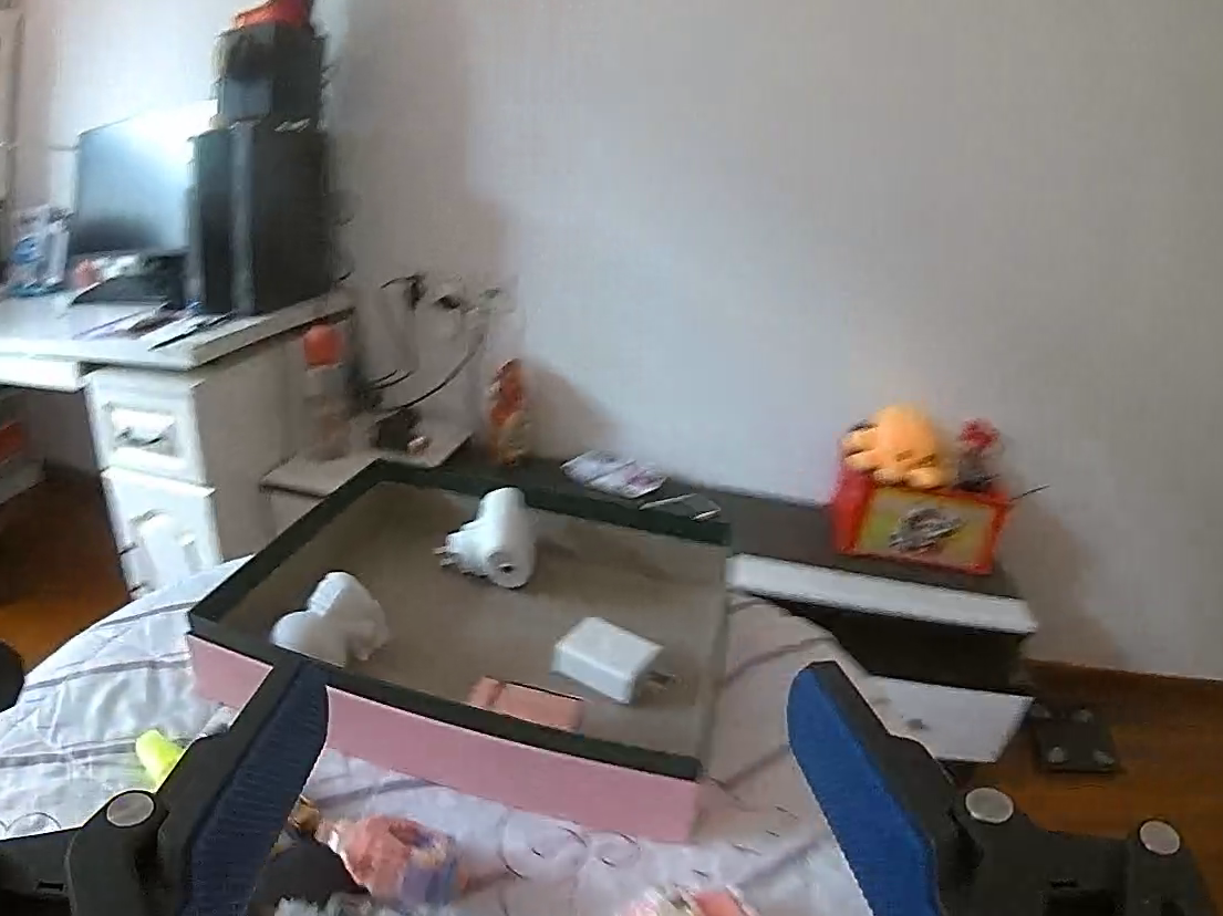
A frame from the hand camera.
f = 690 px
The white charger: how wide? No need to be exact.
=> 6 cm.
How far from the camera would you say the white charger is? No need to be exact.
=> 37 cm.
